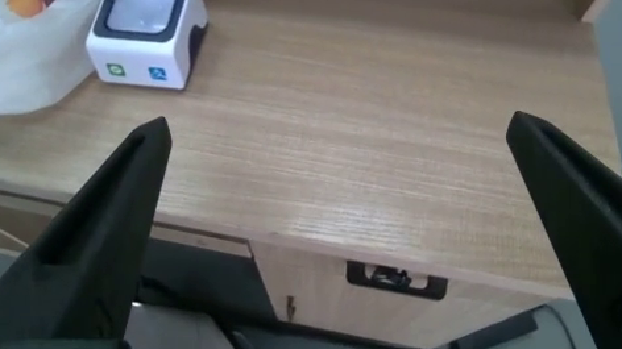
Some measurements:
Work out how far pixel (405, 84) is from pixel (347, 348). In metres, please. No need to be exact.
0.81 metres or so.

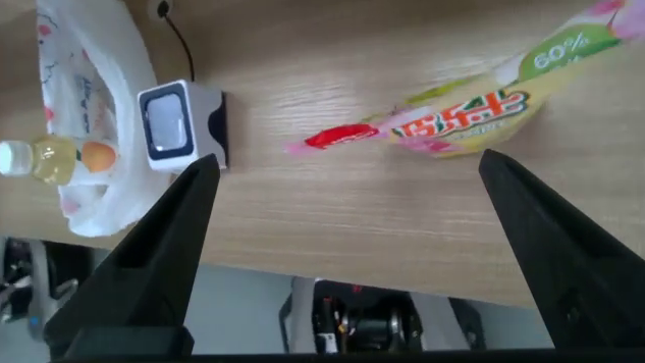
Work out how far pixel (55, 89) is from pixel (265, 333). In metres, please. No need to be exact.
1.10 metres or so.

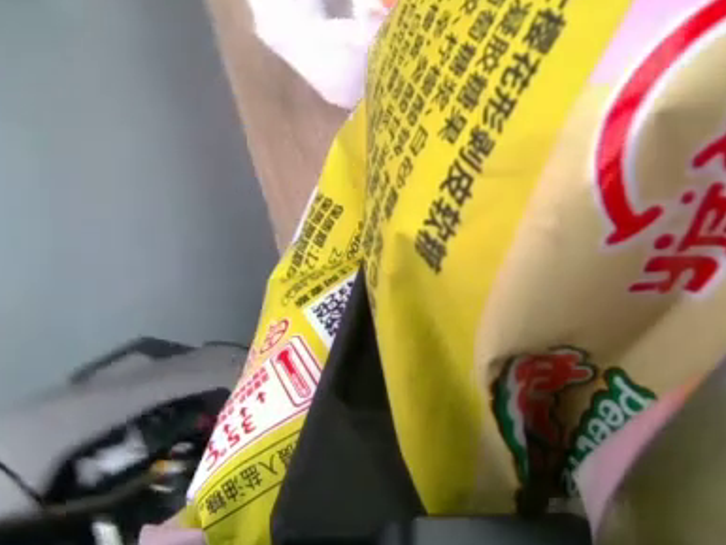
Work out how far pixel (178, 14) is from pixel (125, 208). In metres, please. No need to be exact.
0.63 metres or so.

